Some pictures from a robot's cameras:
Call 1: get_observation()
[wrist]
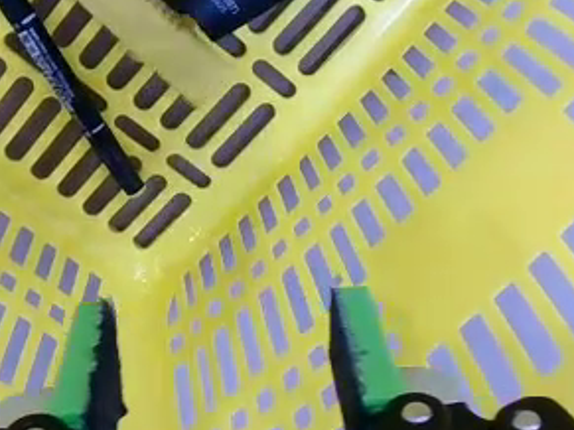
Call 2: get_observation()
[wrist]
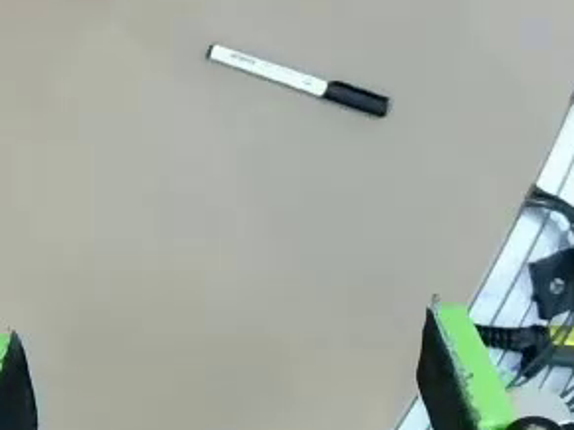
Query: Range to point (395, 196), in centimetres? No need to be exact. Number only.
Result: 52
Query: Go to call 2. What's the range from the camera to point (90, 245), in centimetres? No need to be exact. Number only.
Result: 49
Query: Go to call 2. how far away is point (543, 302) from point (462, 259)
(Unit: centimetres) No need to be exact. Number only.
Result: 21
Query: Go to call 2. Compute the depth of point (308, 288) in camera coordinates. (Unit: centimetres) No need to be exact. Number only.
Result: 51
